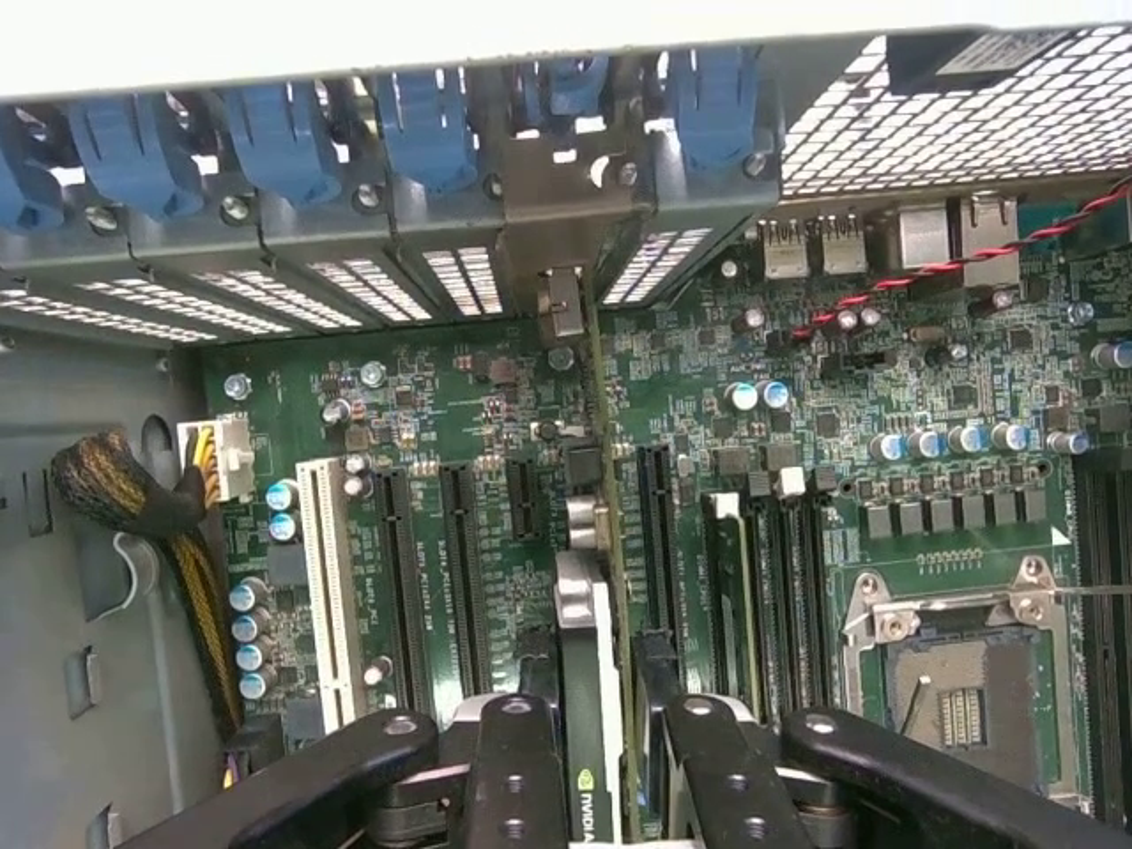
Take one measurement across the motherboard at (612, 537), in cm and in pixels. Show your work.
Actual span ≈ 27.6 cm
Opposite edges: (228, 560), (1077, 510)
Span in pixels = √((1077 − 228)² + (560 − 510)²) = 850 px
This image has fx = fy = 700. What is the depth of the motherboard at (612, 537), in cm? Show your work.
Depth = focal length × actual span ÷ span in pixels = 700 × 27.6 ÷ 850 = 22.7 cm
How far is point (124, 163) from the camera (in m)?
0.09
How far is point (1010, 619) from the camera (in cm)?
22.6
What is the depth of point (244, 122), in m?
0.09
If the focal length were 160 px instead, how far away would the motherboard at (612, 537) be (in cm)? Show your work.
Depth = focal length × actual span ÷ span in pixels = 160 × 27.6 ÷ 850 = 5.2 cm
